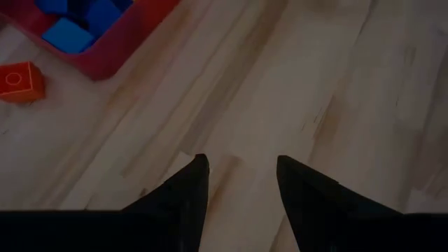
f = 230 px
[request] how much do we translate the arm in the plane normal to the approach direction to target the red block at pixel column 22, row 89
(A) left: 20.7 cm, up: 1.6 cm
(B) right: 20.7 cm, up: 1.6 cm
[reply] A
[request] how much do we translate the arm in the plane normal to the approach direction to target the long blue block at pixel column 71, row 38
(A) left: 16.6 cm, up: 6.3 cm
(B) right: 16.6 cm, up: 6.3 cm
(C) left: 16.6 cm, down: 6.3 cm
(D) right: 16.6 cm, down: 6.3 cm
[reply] A
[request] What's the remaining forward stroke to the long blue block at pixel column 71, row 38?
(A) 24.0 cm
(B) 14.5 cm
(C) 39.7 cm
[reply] B
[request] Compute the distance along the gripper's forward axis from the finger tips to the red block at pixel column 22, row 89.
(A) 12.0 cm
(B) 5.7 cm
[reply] A
